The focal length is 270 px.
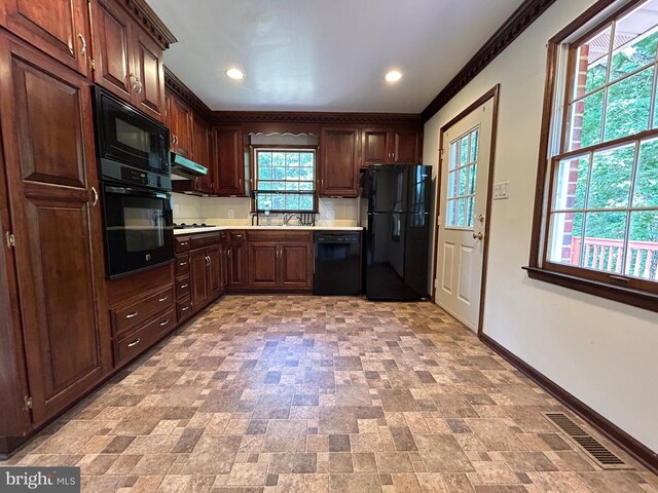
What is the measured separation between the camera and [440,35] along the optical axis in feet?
6.89

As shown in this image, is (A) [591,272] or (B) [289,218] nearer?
(A) [591,272]

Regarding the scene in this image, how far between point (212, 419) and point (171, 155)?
213cm

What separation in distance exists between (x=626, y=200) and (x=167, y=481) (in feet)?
7.70

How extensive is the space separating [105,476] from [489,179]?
2.88 meters

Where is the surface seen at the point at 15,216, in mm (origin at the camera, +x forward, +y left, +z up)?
(1129, 1287, 125)

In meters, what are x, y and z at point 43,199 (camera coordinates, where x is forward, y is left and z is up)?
(1.24, 1.29, 0.21)

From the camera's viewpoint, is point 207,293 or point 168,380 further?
point 207,293

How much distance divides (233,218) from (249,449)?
131 inches

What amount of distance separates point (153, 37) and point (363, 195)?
2616 millimetres

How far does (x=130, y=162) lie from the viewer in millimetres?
1737

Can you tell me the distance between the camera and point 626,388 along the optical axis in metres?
1.24

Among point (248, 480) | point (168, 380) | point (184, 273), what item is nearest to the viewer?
point (248, 480)

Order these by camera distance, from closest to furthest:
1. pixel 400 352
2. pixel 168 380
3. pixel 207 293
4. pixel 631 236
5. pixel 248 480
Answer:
pixel 248 480
pixel 631 236
pixel 168 380
pixel 400 352
pixel 207 293

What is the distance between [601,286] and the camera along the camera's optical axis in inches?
52.2

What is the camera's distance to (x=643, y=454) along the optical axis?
1161mm

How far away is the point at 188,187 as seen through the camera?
10.6ft

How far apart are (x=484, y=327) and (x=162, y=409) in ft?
7.75

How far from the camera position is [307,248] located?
3590 mm

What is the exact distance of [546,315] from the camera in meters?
1.69

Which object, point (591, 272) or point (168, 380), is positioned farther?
point (168, 380)

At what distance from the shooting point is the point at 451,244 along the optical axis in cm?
297

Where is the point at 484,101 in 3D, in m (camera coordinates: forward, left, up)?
(2.34, -1.33, 1.24)
